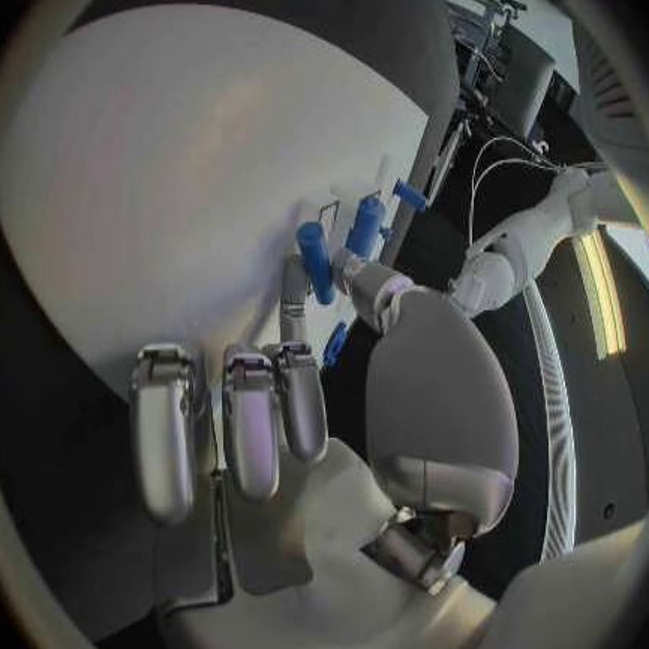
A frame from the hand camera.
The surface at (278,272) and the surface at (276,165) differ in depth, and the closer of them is the surface at (276,165).
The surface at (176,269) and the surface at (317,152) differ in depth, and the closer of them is the surface at (176,269).
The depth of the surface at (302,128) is 7.9 cm.
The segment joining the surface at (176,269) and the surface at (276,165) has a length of 5.6 cm.
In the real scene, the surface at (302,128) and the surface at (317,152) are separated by 1.8 cm, point to point.
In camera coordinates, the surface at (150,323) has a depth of 6.0 cm.
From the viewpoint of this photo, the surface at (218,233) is 7.2 cm away.
